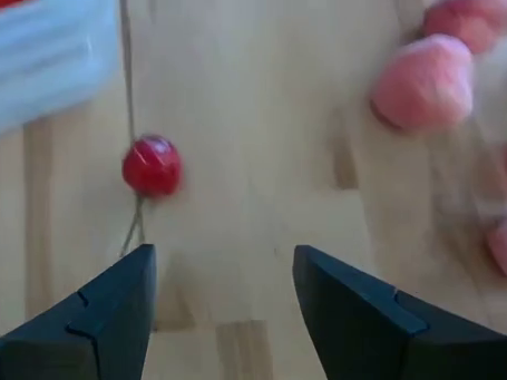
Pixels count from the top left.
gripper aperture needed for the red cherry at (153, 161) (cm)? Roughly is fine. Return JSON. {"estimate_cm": 2}
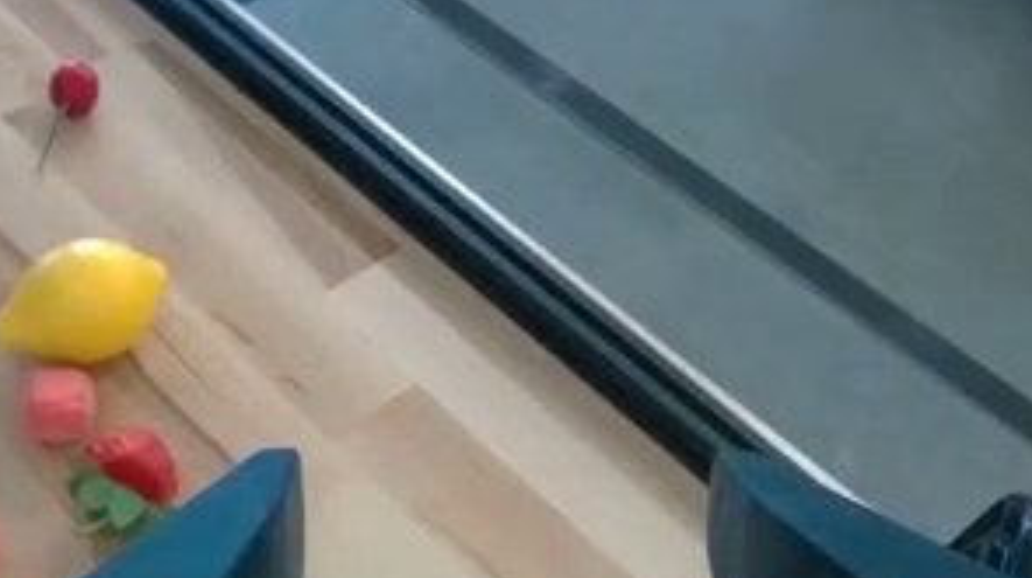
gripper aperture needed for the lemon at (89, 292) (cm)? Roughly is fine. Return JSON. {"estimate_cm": 4}
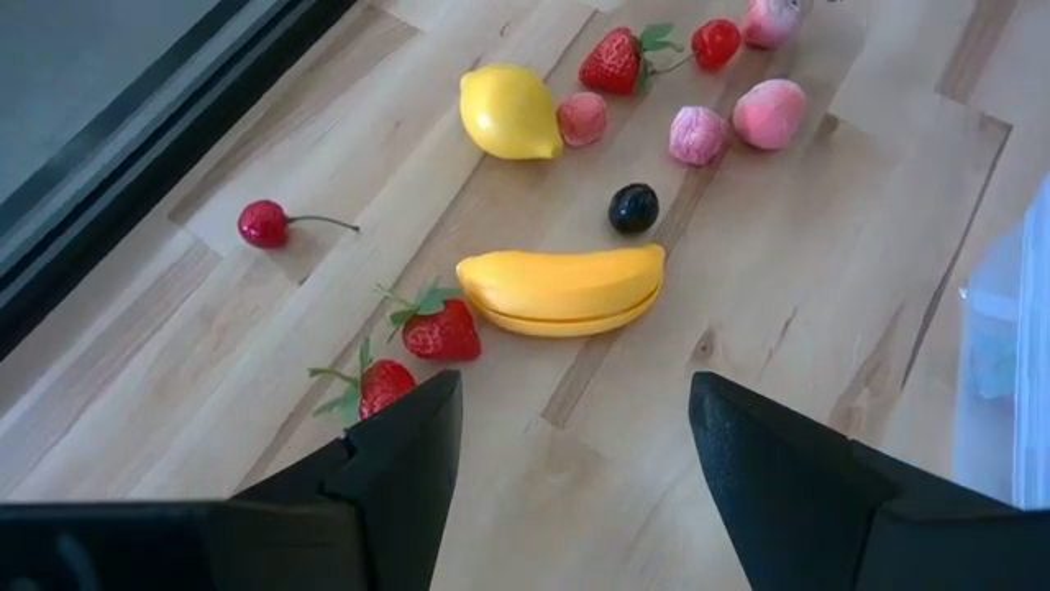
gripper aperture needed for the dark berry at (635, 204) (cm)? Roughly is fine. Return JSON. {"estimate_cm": 2}
